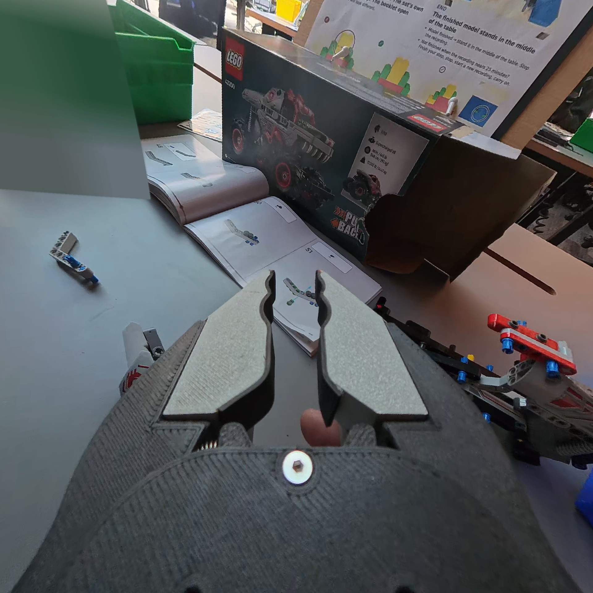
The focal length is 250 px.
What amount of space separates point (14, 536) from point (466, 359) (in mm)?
293

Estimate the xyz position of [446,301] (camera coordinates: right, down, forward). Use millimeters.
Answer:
(178, 6, 294)

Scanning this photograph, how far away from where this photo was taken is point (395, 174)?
0.227 m

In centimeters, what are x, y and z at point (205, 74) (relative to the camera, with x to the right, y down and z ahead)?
(-21.8, -53.2, 59.7)

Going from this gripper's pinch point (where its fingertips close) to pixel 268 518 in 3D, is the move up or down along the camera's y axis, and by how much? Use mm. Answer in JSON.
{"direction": "down", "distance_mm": 53}

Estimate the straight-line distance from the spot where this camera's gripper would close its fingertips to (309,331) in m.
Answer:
0.081

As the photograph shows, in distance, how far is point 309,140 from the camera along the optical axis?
0.264 m

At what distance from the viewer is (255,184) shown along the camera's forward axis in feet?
1.035

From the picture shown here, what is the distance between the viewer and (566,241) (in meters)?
1.997

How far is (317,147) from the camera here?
26.3cm

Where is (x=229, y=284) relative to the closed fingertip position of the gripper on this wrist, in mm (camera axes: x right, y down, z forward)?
(-64, 2, 86)

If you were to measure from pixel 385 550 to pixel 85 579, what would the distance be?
0.046 m

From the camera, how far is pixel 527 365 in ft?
0.518

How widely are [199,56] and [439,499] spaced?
38.28 inches

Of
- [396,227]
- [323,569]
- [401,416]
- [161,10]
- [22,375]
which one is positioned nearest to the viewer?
[323,569]

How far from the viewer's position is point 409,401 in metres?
0.067

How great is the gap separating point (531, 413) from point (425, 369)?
178mm

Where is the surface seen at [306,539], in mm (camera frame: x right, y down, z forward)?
(2, 40, 41)

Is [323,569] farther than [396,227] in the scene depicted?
No

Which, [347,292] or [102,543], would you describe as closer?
[102,543]

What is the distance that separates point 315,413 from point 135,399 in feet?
0.449

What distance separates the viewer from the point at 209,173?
30.3 centimetres

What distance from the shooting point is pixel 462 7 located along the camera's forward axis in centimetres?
28.0

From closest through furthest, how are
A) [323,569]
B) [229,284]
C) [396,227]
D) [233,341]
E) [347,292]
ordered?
1. [323,569]
2. [233,341]
3. [347,292]
4. [229,284]
5. [396,227]

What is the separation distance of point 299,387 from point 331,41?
1.466ft

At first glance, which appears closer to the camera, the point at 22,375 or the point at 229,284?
the point at 22,375

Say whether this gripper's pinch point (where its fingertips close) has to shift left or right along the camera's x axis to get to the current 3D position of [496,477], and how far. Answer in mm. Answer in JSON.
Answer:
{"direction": "right", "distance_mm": 42}
